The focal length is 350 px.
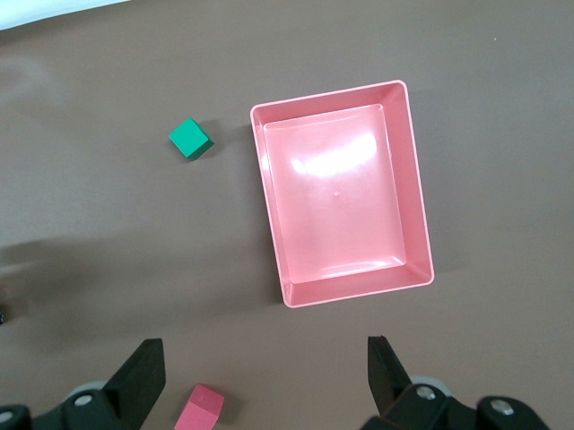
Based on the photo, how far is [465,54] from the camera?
61.1cm

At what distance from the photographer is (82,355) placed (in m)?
0.666

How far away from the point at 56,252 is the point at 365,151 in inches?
23.85

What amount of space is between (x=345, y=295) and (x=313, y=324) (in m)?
0.129

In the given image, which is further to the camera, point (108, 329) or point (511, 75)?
point (108, 329)

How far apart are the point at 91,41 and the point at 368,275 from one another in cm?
65.3

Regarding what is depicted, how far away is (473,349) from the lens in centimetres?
65.5

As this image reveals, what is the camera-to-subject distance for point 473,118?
620 mm

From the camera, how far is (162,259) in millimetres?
649

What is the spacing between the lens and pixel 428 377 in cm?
66.0

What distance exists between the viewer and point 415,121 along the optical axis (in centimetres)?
62.3

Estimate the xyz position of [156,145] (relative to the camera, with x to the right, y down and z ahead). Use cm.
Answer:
(-24.2, -13.0, 63.1)

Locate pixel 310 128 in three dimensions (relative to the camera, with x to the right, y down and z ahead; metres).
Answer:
(0.039, -0.159, 0.625)

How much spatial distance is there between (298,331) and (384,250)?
0.222m

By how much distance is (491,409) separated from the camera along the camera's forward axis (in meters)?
0.095

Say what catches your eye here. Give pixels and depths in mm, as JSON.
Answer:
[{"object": "pink bin", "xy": [421, 233], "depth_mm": 562}]
